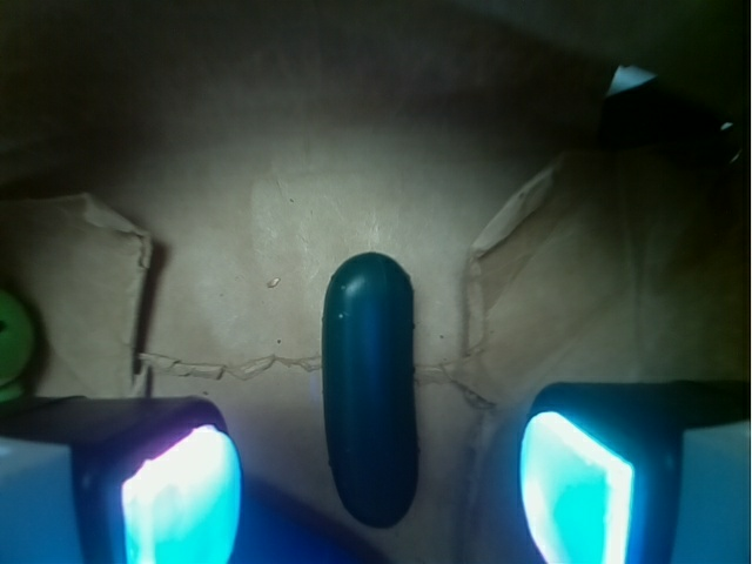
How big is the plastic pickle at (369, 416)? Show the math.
Physical size ~ 7.3 cm
Edges: (364, 253), (373, 526)
Size in pixels = sqrt((373 - 364)**2 + (526 - 253)**2) = 273 px
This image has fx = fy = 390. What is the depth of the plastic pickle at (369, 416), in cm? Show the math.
Distance from the camera = focal length * physical size / size in pixels = 390 * 7.3 / 273 = 10.4 cm
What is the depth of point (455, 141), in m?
0.117
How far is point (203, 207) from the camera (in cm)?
12.3
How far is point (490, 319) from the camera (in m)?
0.113
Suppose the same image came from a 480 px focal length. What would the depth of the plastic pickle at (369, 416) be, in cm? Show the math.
Distance from the camera = focal length * physical size / size in pixels = 480 * 7.3 / 273 = 12.8 cm
